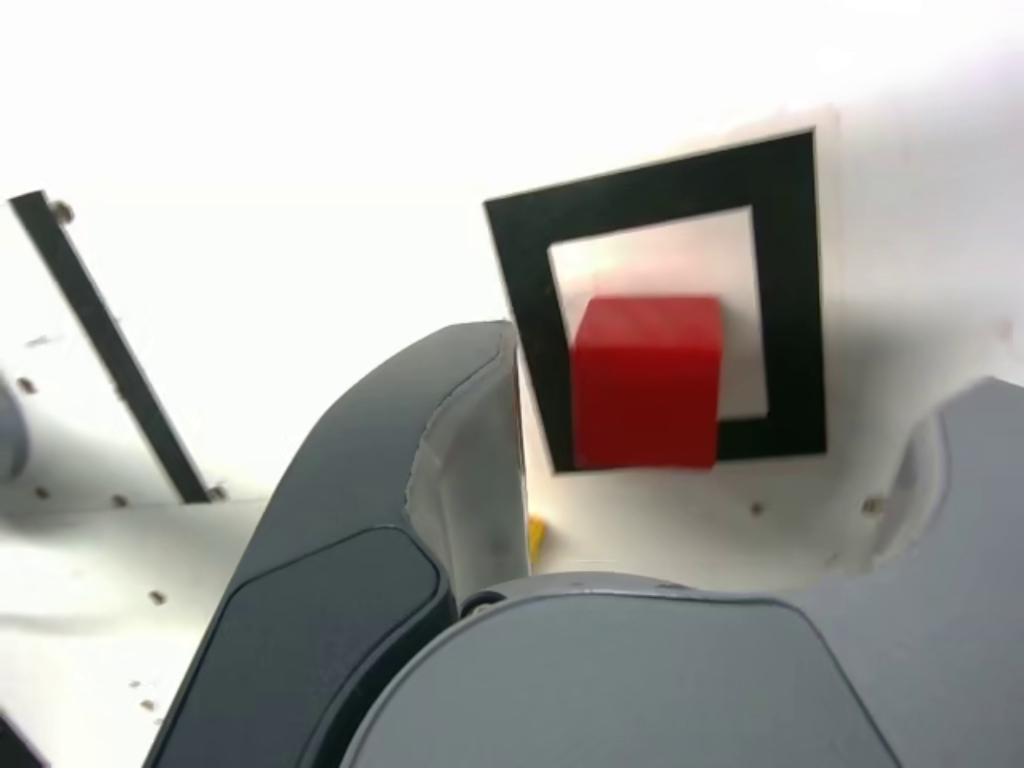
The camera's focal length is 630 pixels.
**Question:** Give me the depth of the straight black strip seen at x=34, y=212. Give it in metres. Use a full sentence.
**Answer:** From the lens, the straight black strip seen at x=34, y=212 is about 0.244 m away.

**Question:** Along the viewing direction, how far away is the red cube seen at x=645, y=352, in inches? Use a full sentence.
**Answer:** The red cube seen at x=645, y=352 is at a depth of 6.6 in.

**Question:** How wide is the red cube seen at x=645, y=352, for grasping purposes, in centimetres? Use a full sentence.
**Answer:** In reality, the red cube seen at x=645, y=352 is 3.9 cm wide.

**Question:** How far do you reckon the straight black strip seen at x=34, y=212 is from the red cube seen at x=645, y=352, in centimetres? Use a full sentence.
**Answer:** The red cube seen at x=645, y=352 lies at a distance from the straight black strip seen at x=34, y=212 of about 24.4 cm.

